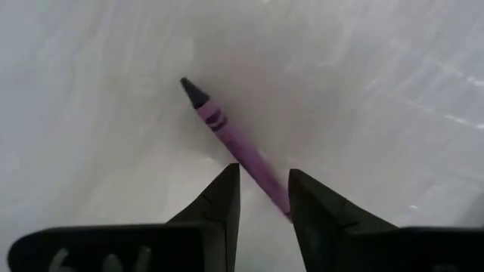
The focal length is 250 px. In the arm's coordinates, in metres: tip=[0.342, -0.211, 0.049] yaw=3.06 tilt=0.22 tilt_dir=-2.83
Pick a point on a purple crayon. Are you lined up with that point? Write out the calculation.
Purple crayon: pixel (231, 143)
Where the gripper would land: (263, 170)
Gap right in the image: about -0.015 m
Gap up in the image: about 0.015 m
Image right, in the arm's axes = (cos(yaw), sin(yaw)) = (cos(3.06), sin(3.06)) = (-0.997, 0.082)
Image up, in the arm's axes = (-sin(yaw), cos(yaw)) = (-0.082, -0.997)
Move = gap right * image right + gap up * image up = -0.015 * (-0.997, 0.082) + 0.015 * (-0.082, -0.997) = (0.014, -0.016) m
Goal = tip + move = (0.342, -0.211) + (0.014, -0.016) = (0.356, -0.227) m
Distance to move = sqrt(0.014^2 + (-0.016)^2) = 0.021 m
Lined up (within 0.02 m)? 0.021 >= 0.02, so no
